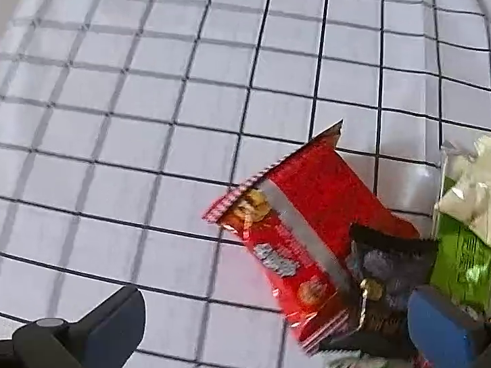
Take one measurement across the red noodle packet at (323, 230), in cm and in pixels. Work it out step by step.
Actual span ~ 7.8 cm
Edges: (265, 275), (372, 193)
Apparent span = sqrt((372 - 265)**2 + (275 - 193)**2) = 135 px
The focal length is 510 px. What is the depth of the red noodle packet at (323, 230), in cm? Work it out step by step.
Distance from the camera = focal length * actual span / apparent span = 510 * 7.8 / 135 = 29.5 cm
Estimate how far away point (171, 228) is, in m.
0.314
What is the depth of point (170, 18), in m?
0.387
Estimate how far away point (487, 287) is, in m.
0.291
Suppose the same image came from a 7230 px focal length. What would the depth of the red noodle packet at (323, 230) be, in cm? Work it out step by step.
Distance from the camera = focal length * actual span / apparent span = 7230 * 7.8 / 135 = 417.7 cm
